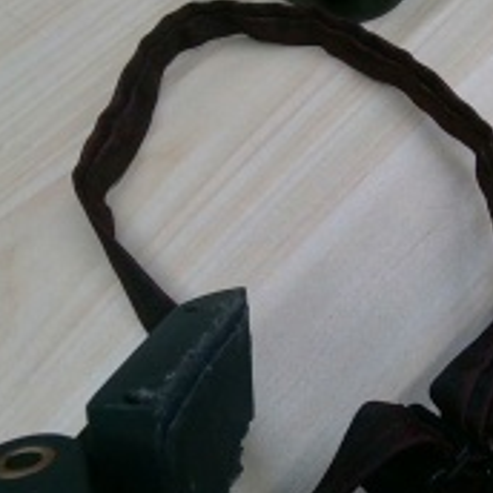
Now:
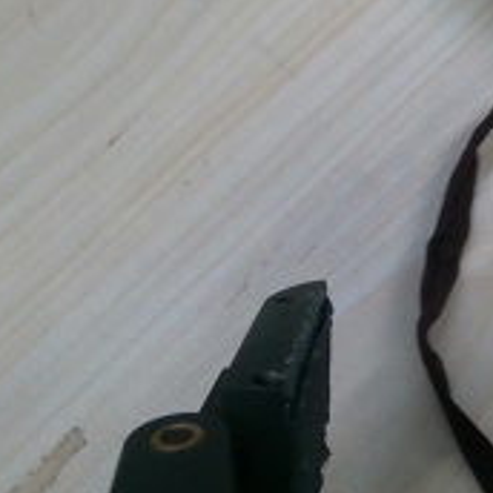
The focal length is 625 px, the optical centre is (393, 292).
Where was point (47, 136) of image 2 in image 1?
out of view
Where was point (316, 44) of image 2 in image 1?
[56, 12]
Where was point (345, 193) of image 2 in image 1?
[59, 107]
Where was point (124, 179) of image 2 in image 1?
out of view
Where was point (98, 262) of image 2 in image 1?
out of view
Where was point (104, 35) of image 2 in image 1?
out of view
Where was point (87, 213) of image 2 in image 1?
out of view
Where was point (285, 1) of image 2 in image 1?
out of view
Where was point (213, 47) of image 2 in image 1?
out of view
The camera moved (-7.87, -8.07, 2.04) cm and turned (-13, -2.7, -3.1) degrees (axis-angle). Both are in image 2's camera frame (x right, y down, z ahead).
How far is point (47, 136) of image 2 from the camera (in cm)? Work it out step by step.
In image 1: out of view, so can't triangulate
Depth ~ 17.3 cm
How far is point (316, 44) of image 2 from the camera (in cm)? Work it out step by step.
In image 1: (56, 12)
Lens distortion: small
With the camera's turn undone = (56, 12) rotated by (13, 2.7, 3.1) degrees = (69, -191)
Disparity in x = 69 - 316 = -247 px
Pixels from centre = 69 - 393 = -324 px
Depth = (focal length * move right - pixels from centre * move ahead) / disparity = (625 * (-7.87) - (-324) * 2.04) / (-247) = (-4918.75 - (-660.96)) / (-247) = -4257.79 / (-247) = 17.2 cm
